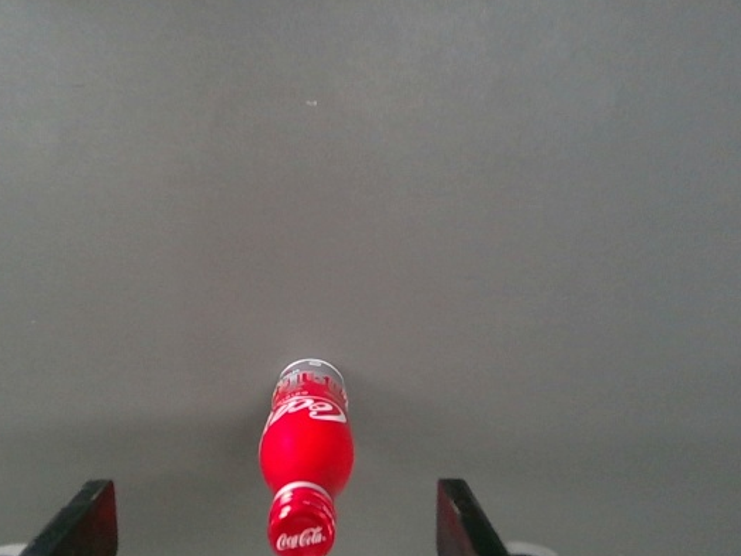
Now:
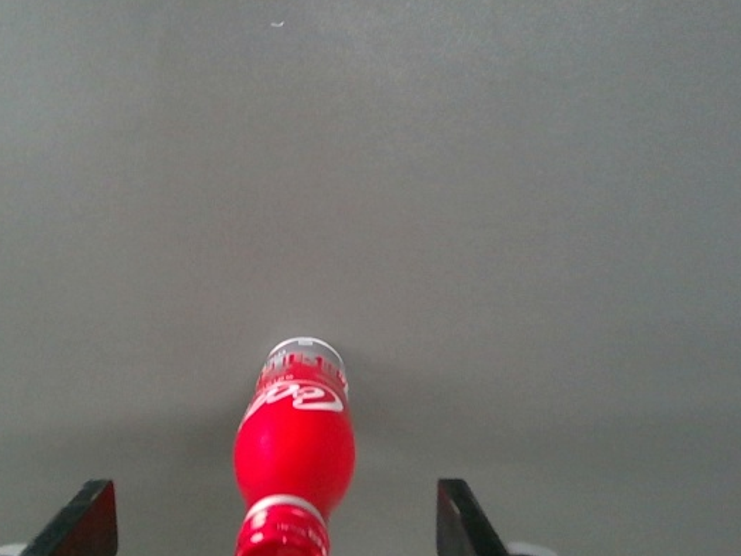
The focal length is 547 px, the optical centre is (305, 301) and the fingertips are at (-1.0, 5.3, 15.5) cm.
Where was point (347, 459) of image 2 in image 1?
[348, 459]
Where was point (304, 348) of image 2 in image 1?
[314, 368]
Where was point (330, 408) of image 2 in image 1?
[337, 419]
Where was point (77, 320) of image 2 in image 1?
[122, 331]
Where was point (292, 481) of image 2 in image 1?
[310, 472]
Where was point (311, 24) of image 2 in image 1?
[339, 105]
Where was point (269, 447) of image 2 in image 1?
[291, 447]
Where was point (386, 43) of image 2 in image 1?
[399, 124]
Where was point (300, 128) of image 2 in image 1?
[323, 187]
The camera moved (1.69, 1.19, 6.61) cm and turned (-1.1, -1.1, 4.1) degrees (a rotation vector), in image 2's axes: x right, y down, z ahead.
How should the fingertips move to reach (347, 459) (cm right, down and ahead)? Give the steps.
Match in image 1: (348, 459)
Lens distortion: small
Without the rotation = (348, 459) rotated by (1.1, 1.1, -4.1) degrees = (369, 444)
Parallax in x = 369 - 347 = 22 px
Pixels from centre = 369 - 305 = 64 px
Depth = (focal length * move right - pixels from centre * move ahead) / parallax = (547 * 1.69 - 64 * 6.61) / 22 = (924.43 - 423.04) / 22 = 501.39 / 22 = 22.8 cm
Right of the camera = (x - centre x) * depth / focal length = (347 - 305) * 22.8 / 547 = 1.8 cm
Down from the camera = (y - centre y) * depth / focal length = (459 - 301) * 22.8 / 547 = 6.6 cm
From the fingertips = (right, down, depth) - fingertips = (1.8, 6.6, 22.8) - (-1.0, 5.3, 15.5) = (2.8, 1.3, 7.3) cm
Would the fingertips close on that exact spot? no
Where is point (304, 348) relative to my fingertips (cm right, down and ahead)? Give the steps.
Match in image 1: (314, 368)
Lens distortion: small
Without the rotation = (314, 368) rotated by (1.1, 1.1, -4.1) degrees = (329, 356)
Parallax in x = 329 - 304 = 25 px
Pixels from centre = 329 - 305 = 24 px
Depth = (focal length * move right - pixels from centre * move ahead) / parallax = (547 * 1.69 - 24 * 6.61) / 25 = (924.43 - 158.64) / 25 = 765.79 / 25 = 30.6 cm
Right of the camera = (x - centre x) * depth / focal length = (304 - 305) * 30.6 / 547 = -0.1 cm
Down from the camera = (y - centre y) * depth / focal length = (348 - 301) * 30.6 / 547 = 2.6 cm
From the fingertips = (right, down, depth) - fingertips = (-0.1, 2.6, 30.6) - (-1.0, 5.3, 15.5) = (0.9, -2.7, 15.1) cm
Would the fingertips close on that exact spot? no
